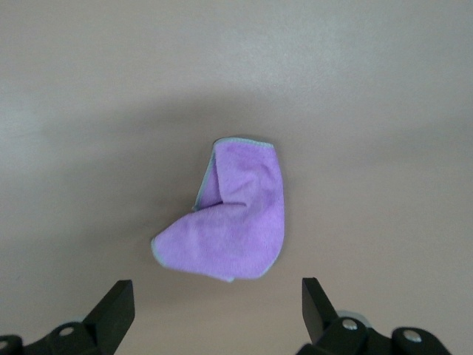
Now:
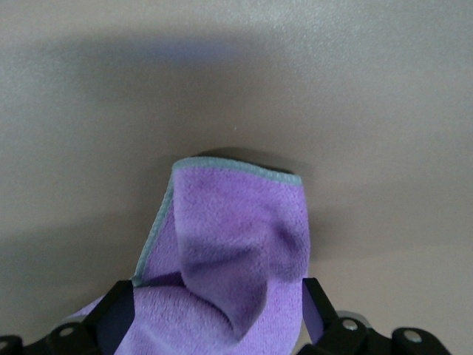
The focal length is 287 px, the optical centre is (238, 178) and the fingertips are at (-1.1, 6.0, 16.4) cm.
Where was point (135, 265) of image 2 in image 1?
[195, 199]
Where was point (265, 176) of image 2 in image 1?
[256, 144]
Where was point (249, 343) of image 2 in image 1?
[256, 237]
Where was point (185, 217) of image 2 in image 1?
[221, 165]
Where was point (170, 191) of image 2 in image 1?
[213, 155]
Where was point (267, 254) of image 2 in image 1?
[260, 181]
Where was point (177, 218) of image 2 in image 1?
[217, 166]
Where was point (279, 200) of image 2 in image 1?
[264, 156]
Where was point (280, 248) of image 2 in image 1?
[266, 178]
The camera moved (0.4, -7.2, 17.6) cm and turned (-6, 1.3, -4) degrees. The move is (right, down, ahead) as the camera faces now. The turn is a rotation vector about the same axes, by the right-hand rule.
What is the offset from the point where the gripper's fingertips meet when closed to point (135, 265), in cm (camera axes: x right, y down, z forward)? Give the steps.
In image 1: (195, 199)
Lens distortion: small
Without the rotation = (195, 199) rotated by (6, -1.3, 4) degrees = (188, 166)
Shift in y = 166 - 265 = -99 px
Pixels from centre = 166 - 178 = -12 px
Depth = (focal length × move down - pixels from centre × move ahead) / shift = (287 × (-7.2) - (-12) × 17.6) / (-99) = (-2066.4 - (-211.2)) / (-99) = -1855.2 / (-99) = 18.7 cm
Right of the camera = (x - centre x) × depth / focal length = (135 - 238) × 18.7 / 287 = -6.7 cm
Down from the camera = (y - centre y) × depth / focal length = (265 - 178) × 18.7 / 287 = 5.7 cm
Offset = (right, down, depth) - fingertips = (-6.7, 5.7, 18.7) - (-1.1, 6.0, 16.4) = (-5.6, -0.3, 2.3) cm
Would closing now pinch that exact spot? no
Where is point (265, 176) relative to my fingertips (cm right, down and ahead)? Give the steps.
In image 1: (256, 144)
Lens distortion: small
Without the rotation = (256, 144) rotated by (6, -1.3, 4) degrees = (253, 114)
Shift in y = 114 - 176 = -62 px
Pixels from centre = 114 - 178 = -64 px
Depth = (focal length × move down - pixels from centre × move ahead) / shift = (287 × (-7.2) - (-64) × 17.6) / (-62) = (-2066.4 - (-1126.4)) / (-62) = -940 / (-62) = 15.2 cm
Right of the camera = (x - centre x) × depth / focal length = (265 - 238) × 15.2 / 287 = 1.4 cm
Down from the camera = (y - centre y) × depth / focal length = (176 - 178) × 15.2 / 287 = -0.1 cm
Offset = (right, down, depth) - fingertips = (1.4, -0.1, 15.2) - (-1.1, 6.0, 16.4) = (2.5, -6.1, -1.2) cm
Would closing now pinch that exact spot? no
